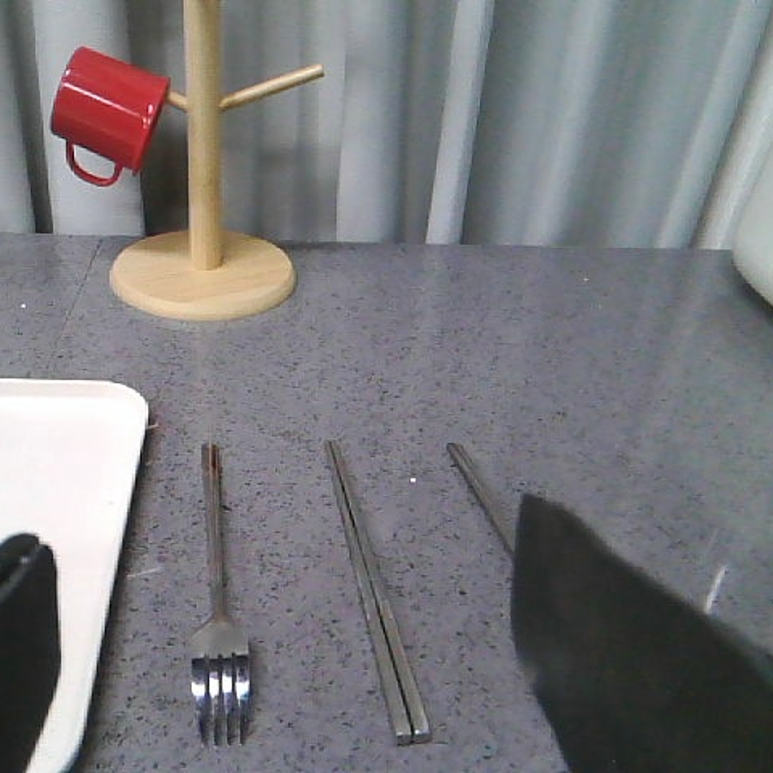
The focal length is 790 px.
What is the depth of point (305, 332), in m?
0.580
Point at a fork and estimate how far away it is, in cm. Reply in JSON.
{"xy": [218, 646], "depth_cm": 34.4}
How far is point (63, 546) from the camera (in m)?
0.389
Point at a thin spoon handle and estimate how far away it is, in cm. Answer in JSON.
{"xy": [477, 491], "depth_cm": 43.4}
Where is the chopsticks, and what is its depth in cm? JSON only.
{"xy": [369, 588], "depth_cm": 37.5}
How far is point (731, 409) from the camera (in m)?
0.513
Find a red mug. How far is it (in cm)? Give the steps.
Location: (107, 110)
Edges: (53, 101), (151, 139)
Apparent span = sqrt((151 - 53)**2 + (139 - 101)**2) = 105 px
Physical span ~ 7.0 cm
Depth = focal length * physical span / apparent span = 790 * 7.0 / 105 = 52.7 cm
